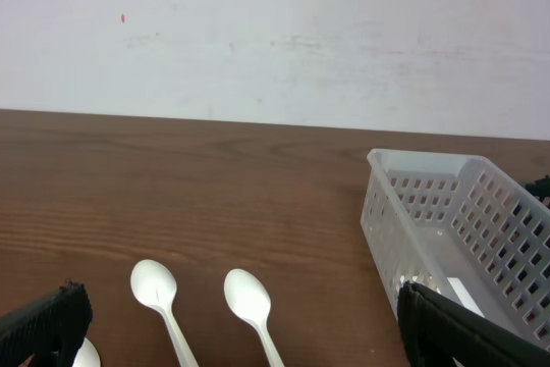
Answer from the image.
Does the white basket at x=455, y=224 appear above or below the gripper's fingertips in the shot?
above

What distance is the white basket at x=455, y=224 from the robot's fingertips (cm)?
37.8

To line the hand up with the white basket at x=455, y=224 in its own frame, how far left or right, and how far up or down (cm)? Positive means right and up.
[25.0, -13.6]

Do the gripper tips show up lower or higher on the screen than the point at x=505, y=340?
higher

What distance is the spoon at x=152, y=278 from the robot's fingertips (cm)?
22.2

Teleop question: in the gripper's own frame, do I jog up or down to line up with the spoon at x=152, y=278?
down

